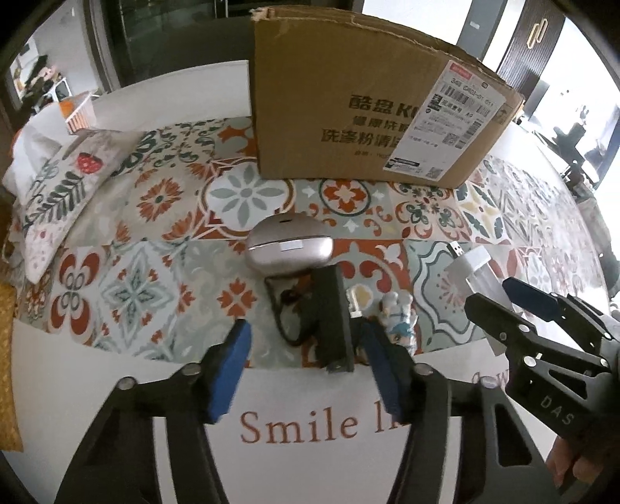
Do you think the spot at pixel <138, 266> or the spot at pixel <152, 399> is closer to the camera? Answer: The spot at pixel <152, 399>, it seems.
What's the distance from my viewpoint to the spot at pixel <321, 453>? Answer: 13 centimetres from the camera.
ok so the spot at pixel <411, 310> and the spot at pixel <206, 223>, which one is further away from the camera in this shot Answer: That would be the spot at pixel <206, 223>.
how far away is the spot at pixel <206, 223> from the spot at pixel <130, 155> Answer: Close to 19 centimetres.
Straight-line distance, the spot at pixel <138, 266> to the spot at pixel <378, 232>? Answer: Best guess: 22 centimetres.
